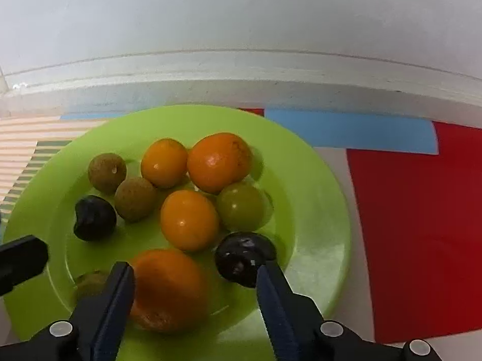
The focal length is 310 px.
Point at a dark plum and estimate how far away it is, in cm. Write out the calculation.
Position in the image: (244, 259)
Edges: (225, 278), (262, 235)
Size in pixels = sqrt((262 - 225)^2 + (278 - 235)^2) = 57 px
Actual size ≈ 2.8 cm
Distance from the camera = focal length * actual size / size in pixels = 310 * 2.8 / 57 = 15.2 cm
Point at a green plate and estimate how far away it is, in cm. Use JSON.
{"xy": [318, 242], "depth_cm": 16.1}
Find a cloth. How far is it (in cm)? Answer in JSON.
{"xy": [446, 231], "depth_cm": 16.5}
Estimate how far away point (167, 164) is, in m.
0.20
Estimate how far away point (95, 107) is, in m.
0.28
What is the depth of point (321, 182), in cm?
18.8
